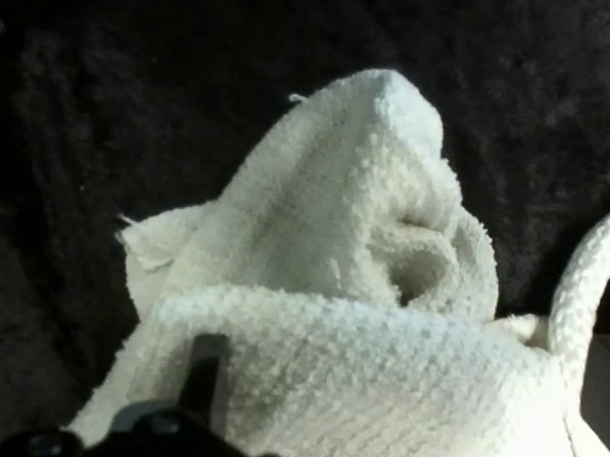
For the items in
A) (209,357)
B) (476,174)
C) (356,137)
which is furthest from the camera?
(476,174)

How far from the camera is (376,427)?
14.9 centimetres

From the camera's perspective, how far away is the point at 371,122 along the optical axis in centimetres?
17.5

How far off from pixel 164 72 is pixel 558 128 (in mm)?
129

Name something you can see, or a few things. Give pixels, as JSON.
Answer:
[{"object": "white rope", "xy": [593, 262]}]

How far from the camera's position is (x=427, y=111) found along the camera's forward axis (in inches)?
7.30

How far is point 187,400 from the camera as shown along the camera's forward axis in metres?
0.124

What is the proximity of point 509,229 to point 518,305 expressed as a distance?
0.087 ft

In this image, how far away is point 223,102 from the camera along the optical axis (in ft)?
0.641

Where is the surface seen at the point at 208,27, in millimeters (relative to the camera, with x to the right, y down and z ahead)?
(-28, -57, 192)

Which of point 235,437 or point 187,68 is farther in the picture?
point 187,68

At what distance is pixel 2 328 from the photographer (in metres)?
0.184

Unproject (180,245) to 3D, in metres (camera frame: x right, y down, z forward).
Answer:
(-0.037, 0.005, 0.194)

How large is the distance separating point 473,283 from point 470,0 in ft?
0.289

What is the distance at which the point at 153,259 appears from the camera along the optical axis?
0.193m

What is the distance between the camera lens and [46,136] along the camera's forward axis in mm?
183

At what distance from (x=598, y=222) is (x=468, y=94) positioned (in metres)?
0.066

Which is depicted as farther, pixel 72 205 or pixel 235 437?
pixel 72 205
